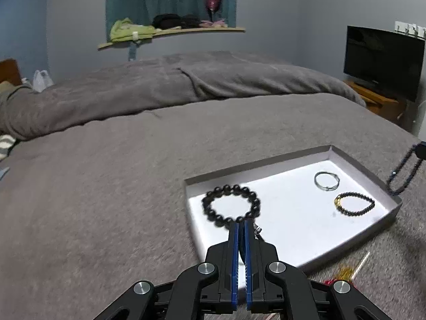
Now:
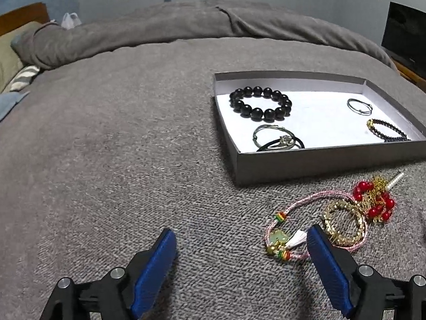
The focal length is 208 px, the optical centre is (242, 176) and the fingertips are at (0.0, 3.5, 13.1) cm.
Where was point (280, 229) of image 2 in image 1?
out of view
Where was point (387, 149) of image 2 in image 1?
[351, 243]
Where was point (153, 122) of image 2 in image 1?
[137, 238]
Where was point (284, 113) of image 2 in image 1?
[253, 216]
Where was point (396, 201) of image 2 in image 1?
[361, 284]
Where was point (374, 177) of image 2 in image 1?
[340, 268]
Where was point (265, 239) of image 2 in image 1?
out of view
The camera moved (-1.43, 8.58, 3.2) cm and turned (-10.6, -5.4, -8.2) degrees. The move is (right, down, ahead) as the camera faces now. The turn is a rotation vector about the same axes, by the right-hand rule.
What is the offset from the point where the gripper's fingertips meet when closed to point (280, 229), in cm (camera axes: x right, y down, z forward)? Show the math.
Same point in image 1: out of view, so can't triangulate
Depth ≈ 14.6 cm
Right of the camera ≈ 2.8 cm
Down from the camera ≈ 3.9 cm
From the fingertips = (right, down, depth) - fingertips = (2.8, 3.9, 14.6) - (0.0, 3.5, 13.1) = (2.8, 0.4, 1.5) cm
Between the fingers? maybe
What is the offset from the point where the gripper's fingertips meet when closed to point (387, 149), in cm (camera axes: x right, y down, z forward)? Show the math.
Same point in image 1: (351, 243)
Lens distortion: too large to triangulate
Depth ≈ 17.9 cm
Right of the camera ≈ 15.4 cm
Down from the camera ≈ -2.8 cm
From the fingertips = (right, down, depth) - fingertips = (15.4, -2.8, 17.9) - (0.0, 3.5, 13.1) = (15.4, -6.3, 4.8) cm
Between the fingers? no
